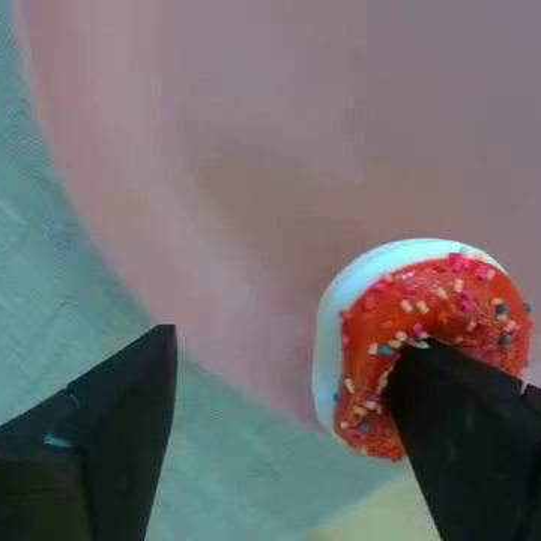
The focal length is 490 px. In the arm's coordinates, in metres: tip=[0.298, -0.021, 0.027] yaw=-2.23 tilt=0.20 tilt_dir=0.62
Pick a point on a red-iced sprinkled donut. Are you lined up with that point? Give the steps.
Red-iced sprinkled donut: pixel (424, 290)
Spot straight below the gripper: (297, 322)
Offset right in the image ~ 0.025 m
Offset up in the image ~ 0.020 m
Image right, in the arm's axes = (cos(yaw), sin(yaw)) = (cos(-2.23), sin(-2.23)) = (-0.612, -0.790)
Image up, in the arm's axes = (-sin(yaw), cos(yaw)) = (0.790, -0.612)
Move = offset right * image right + offset up * image up = 0.025 * (-0.612, -0.790) + 0.020 * (0.790, -0.612) = (0.001, -0.032) m
Target = tip + move = (0.298, -0.021) + (0.001, -0.032) = (0.299, -0.053) m
Distance to move = sqrt(0.001**2 + (-0.032)**2) = 0.032 m
Lined up (within 0.02 m)? 0.032 >= 0.02, so no
